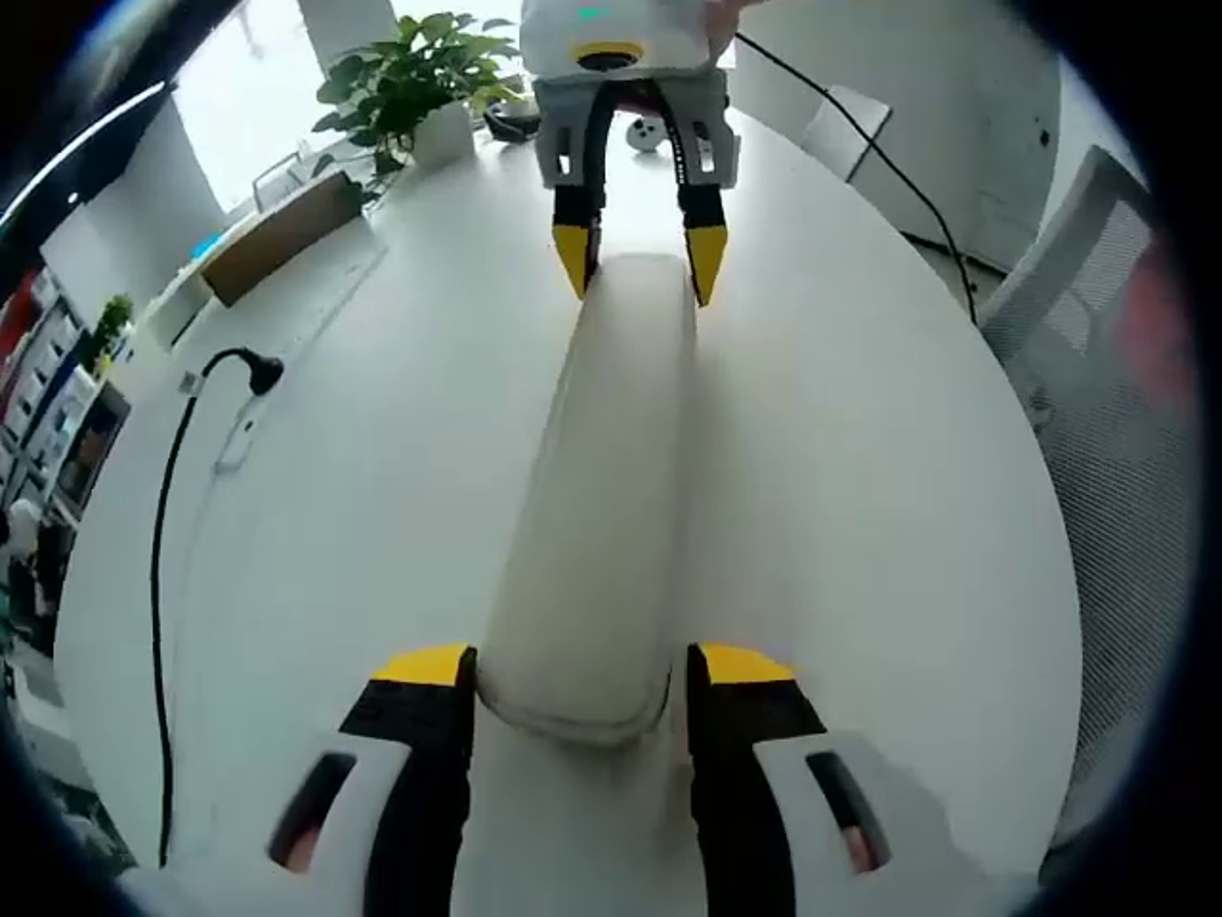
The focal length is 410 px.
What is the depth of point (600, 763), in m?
0.12
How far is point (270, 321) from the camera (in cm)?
33.8
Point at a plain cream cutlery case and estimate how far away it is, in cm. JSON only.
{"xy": [602, 516], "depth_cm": 11.9}
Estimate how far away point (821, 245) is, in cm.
27.9
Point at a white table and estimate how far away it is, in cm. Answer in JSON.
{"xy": [363, 497], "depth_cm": 18.6}
